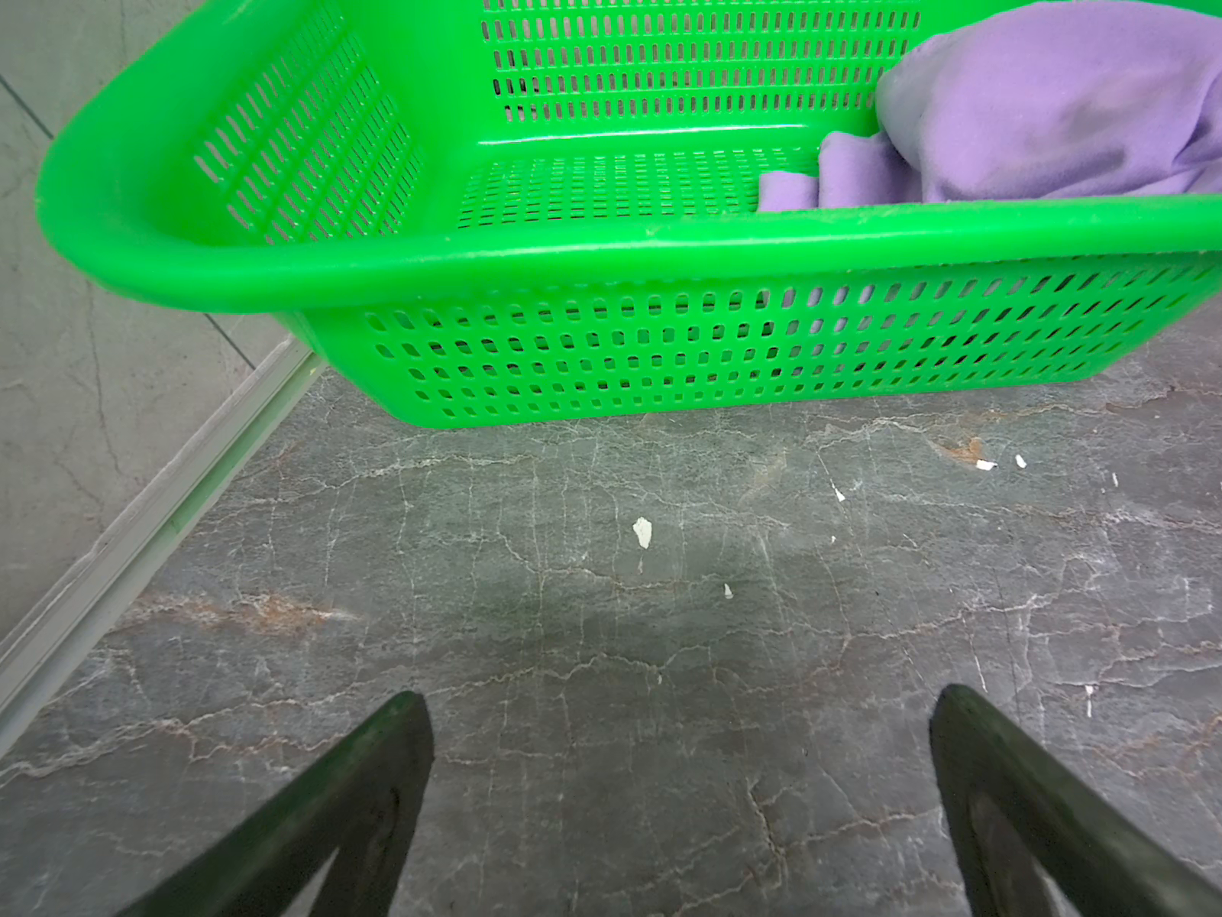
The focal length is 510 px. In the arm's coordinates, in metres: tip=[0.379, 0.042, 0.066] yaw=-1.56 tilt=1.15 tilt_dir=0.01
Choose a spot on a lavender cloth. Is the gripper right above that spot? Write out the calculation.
Lavender cloth: at (1087, 97)
Where the gripper would land: (676, 781)
Error right in the picture ≈ 0.142 m
Error up in the picture ≈ 0.174 m
Picture right, in the arm's axes = (cos(yaw), sin(yaw)) = (cos(-1.56), sin(-1.56)) = (0.011, -1.000)
Picture up, in the arm's axes = (-sin(yaw), cos(yaw)) = (1.000, 0.011)
Move = error right × picture right + error up × picture up = 0.142 × (0.011, -1.000) + 0.174 × (1.000, 0.011) = (0.176, -0.140) m
New position = tip + move = (0.379, 0.042) + (0.176, -0.140) = (0.555, -0.098) m
Distance to move = √(0.176² + (-0.140)²) = 0.225 m
Lined up (within 0.02 m)? 0.225 ≥ 0.02, so no
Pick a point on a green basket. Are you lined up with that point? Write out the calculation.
Green basket: at (466, 183)
Where the gripper would land: (676, 781)
Error right in the picture ≈ -0.114 m
Error up in the picture ≈ 0.261 m
Picture right, in the arm's axes = (cos(yaw), sin(yaw)) = (cos(-1.56), sin(-1.56)) = (0.011, -1.000)
Picture up, in the arm's axes = (-sin(yaw), cos(yaw)) = (1.000, 0.011)
Move = error right × picture right + error up × picture up = -0.114 × (0.011, -1.000) + 0.261 × (1.000, 0.011) = (0.260, 0.117) m
New position = tip + move = (0.379, 0.042) + (0.260, 0.117) = (0.639, 0.159) m
Distance to move = √(0.260² + 0.117²) = 0.285 m
Lined up (within 0.02 m)? 0.285 ≥ 0.02, so no
